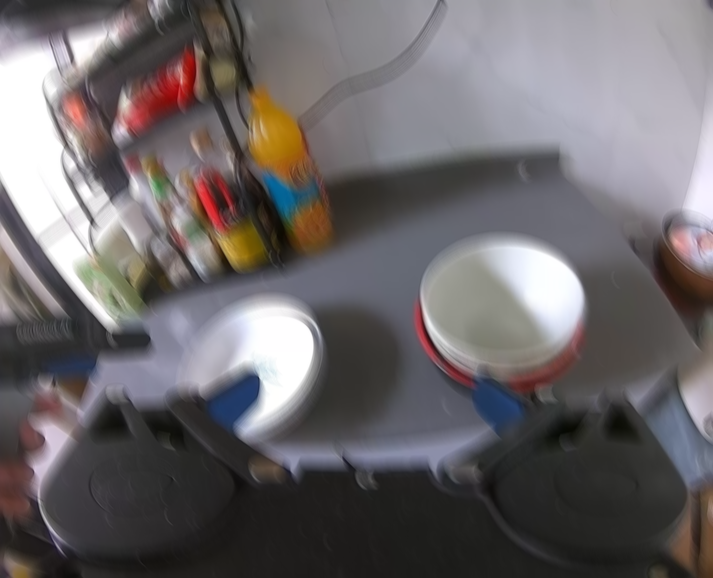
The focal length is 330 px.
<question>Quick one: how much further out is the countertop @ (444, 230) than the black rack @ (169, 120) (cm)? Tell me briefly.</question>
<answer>About 15.6 centimeters further away.</answer>
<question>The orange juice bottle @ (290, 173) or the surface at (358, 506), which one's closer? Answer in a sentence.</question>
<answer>Pretty sure it's the surface at (358, 506).</answer>
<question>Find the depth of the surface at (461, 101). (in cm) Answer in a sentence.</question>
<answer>The camera is 54.2 centimeters from the surface at (461, 101).</answer>
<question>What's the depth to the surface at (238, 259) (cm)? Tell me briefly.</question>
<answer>54.2 centimeters or so.</answer>
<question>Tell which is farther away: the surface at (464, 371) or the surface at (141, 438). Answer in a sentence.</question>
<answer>The more distant is the surface at (464, 371).</answer>
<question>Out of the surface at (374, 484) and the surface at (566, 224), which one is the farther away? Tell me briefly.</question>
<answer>Probably the surface at (566, 224).</answer>
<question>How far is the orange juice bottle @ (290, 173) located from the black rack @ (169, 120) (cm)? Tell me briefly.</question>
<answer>~21.6 centimeters</answer>
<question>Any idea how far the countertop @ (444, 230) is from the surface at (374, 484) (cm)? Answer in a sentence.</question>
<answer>It comes to 52.2 centimeters.</answer>
